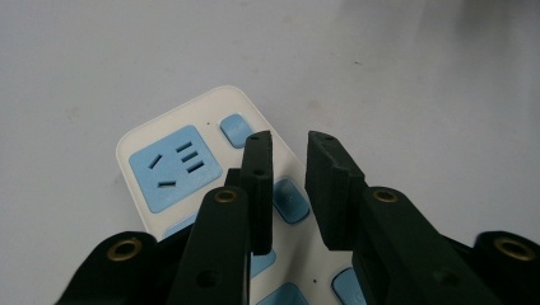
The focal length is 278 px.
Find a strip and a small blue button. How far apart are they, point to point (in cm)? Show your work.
Strip: at (172, 165), depth ≈ 12.5 cm
Small blue button: at (235, 127), depth ≈ 13.0 cm
Gap in the image plane ≈ 3.3 cm
Depth gap = 13.0 - 12.5 = 0.5 cm
Straight-line distance = √(gap in the image plane² + depth gap²) = √(3.3² + 0.5²) = 3.3 cm
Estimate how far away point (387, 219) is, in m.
0.064
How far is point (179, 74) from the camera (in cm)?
19.0
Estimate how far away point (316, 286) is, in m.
0.097
